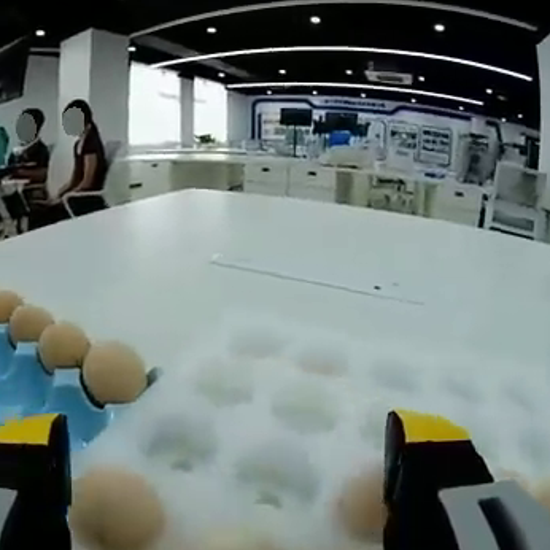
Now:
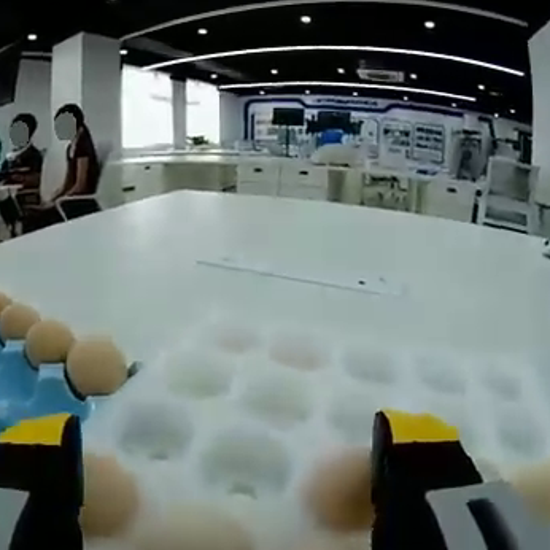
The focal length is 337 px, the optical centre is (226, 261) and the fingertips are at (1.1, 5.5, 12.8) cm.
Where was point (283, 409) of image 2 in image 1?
[307, 417]
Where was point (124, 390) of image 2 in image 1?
[144, 398]
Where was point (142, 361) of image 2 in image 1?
[161, 367]
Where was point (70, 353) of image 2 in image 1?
[86, 358]
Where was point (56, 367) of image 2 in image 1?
[71, 373]
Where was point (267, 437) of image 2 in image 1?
[293, 447]
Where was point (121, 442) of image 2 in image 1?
[143, 452]
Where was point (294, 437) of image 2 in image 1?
[320, 447]
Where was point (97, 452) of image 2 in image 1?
[118, 462]
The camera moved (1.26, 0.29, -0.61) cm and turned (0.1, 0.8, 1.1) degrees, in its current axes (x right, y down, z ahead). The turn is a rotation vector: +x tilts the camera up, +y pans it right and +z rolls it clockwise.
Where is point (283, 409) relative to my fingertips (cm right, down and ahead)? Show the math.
In image 1: (307, 417)
Lens distortion: too large to triangulate
Depth by eye ≈ 17.8 cm
Right of the camera ≈ 3.3 cm
Down from the camera ≈ 8.5 cm
Offset = (right, down, depth) − fingertips = (3.3, 8.5, 17.8) − (1.1, 5.5, 12.8) = (2.2, 3.0, 5.0) cm
Between the fingers? no
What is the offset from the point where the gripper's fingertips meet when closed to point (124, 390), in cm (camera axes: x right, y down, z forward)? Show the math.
In image 1: (144, 398)
Lens distortion: too large to triangulate
Depth by eye ≈ 18.9 cm
Right of the camera ≈ -6.2 cm
Down from the camera ≈ 7.9 cm
Offset = (right, down, depth) − fingertips = (-6.2, 7.9, 18.9) − (1.1, 5.5, 12.8) = (-7.3, 2.4, 6.1) cm
Between the fingers? no
